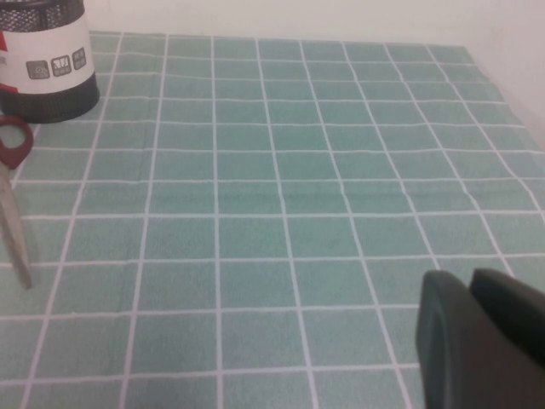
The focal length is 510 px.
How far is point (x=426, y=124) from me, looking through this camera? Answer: 47.3 centimeters
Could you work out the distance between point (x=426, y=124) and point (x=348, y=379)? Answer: 27.7 centimeters
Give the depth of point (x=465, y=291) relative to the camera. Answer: 10.4 centimeters
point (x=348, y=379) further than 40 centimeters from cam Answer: no
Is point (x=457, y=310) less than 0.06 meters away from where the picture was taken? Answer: no
